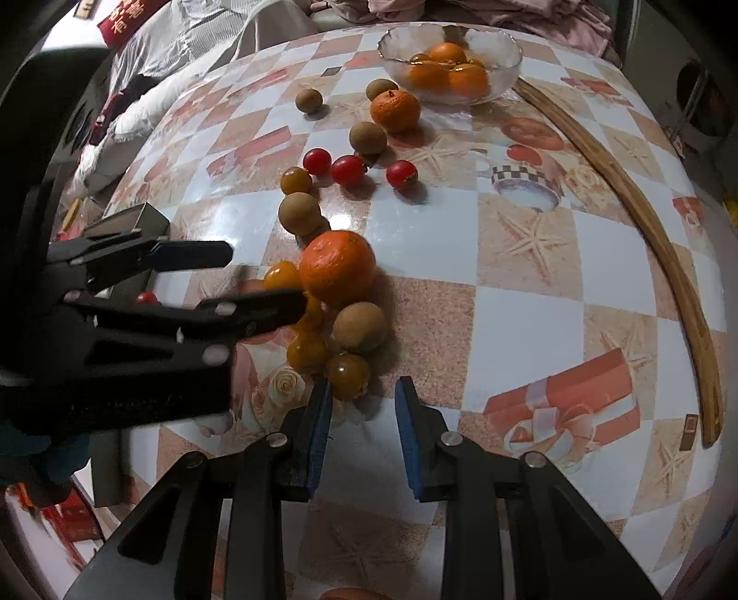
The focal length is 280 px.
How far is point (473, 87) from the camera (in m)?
0.146
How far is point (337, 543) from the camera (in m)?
0.119
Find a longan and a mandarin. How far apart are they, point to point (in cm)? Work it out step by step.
Longan: pixel (360, 327), depth ≈ 12.2 cm
Mandarin: pixel (337, 267), depth ≈ 12.2 cm
Gap across the image ≈ 2.7 cm
Depth gap = 12.2 - 12.2 = 0.0 cm
Straight-line distance = sqrt(gap across the image^2 + depth gap^2) = sqrt(2.7^2 + 0.0^2) = 2.7 cm
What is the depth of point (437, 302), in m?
0.143
